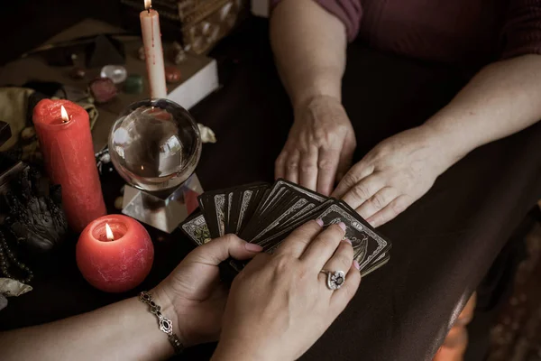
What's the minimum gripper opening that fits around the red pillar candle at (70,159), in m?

0.054

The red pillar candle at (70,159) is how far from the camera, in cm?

89.2

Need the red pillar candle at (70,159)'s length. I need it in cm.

14.0

